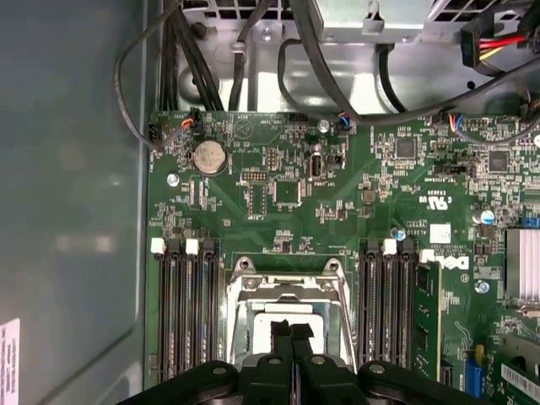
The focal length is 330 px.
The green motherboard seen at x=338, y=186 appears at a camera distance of 20.9 cm.
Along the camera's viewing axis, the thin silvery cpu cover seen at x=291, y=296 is 20.3 cm out.
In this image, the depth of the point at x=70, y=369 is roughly 13.8 cm.
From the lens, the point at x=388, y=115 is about 20.2 cm away.
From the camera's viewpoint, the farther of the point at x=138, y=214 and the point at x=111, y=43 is the point at x=138, y=214.
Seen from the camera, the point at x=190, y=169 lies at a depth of 21.1 cm.
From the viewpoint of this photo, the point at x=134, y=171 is 19.9 cm away.
